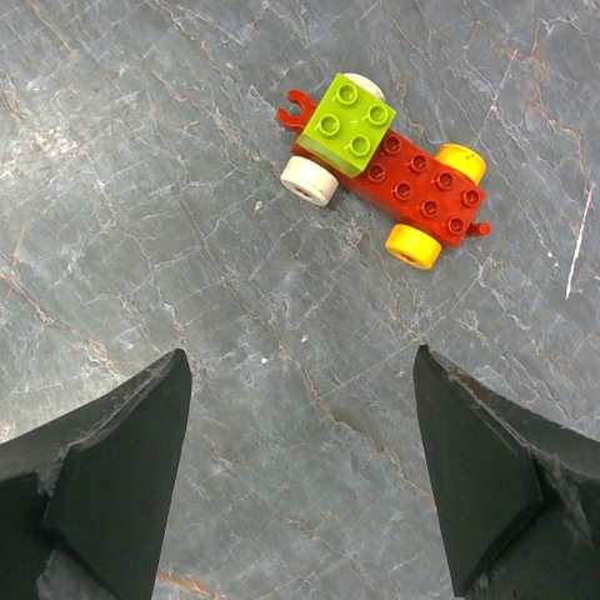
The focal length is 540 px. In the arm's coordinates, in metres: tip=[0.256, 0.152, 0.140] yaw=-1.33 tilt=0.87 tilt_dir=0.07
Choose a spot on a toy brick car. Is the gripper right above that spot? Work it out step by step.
Toy brick car: pixel (421, 186)
Spot straight below the gripper: (251, 326)
Gap right in the image ≈ 0.080 m
Gap up in the image ≈ 0.070 m
Image right, in the arm's axes = (cos(yaw), sin(yaw)) = (cos(-1.33), sin(-1.33)) = (0.238, -0.971)
Image up, in the arm's axes = (-sin(yaw), cos(yaw)) = (0.971, 0.238)
Move = gap right × image right + gap up × image up = 0.080 × (0.238, -0.971) + 0.070 × (0.971, 0.238) = (0.087, -0.061) m
Goal = tip + move = (0.256, 0.152) + (0.087, -0.061) = (0.343, 0.091) m
Length of the move = √(0.087² + (-0.061)²) = 0.106 m
Lined up (within 0.02 m)? 0.106 ≥ 0.02, so no
